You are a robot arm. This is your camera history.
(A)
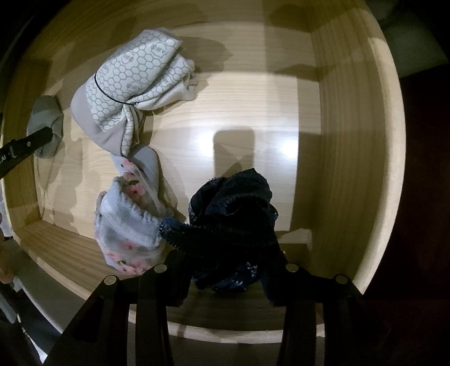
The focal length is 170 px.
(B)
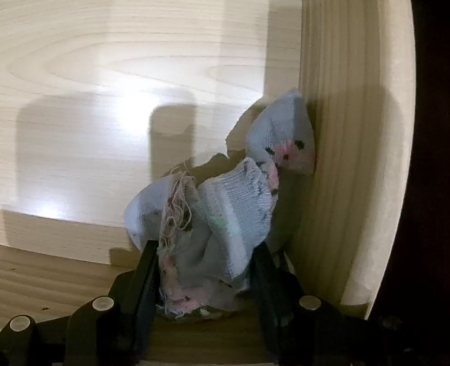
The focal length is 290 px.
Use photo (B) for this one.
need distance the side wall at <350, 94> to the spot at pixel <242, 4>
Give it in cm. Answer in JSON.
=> {"estimate_cm": 6.6}
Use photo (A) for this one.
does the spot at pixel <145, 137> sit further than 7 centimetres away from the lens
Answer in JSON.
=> {"estimate": true}
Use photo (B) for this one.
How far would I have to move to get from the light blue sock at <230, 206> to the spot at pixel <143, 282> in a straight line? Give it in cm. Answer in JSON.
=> {"estimate_cm": 3.6}
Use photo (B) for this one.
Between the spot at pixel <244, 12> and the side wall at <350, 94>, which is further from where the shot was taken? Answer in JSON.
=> {"estimate": "spot at pixel <244, 12>"}
